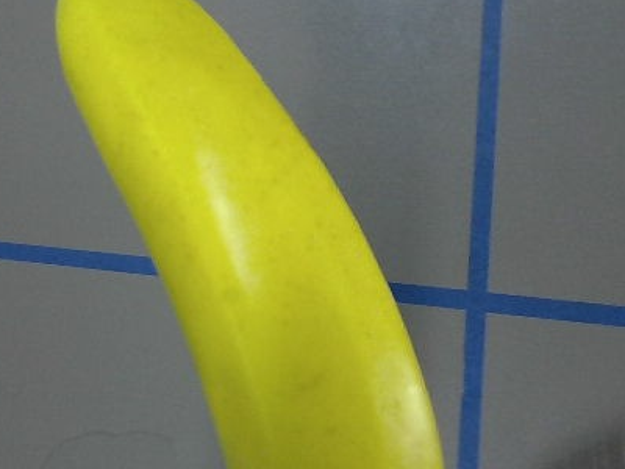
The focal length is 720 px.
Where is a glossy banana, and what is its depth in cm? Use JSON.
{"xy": [292, 324], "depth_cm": 13.3}
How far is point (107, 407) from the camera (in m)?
0.40
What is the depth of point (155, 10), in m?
0.17
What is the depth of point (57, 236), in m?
0.42
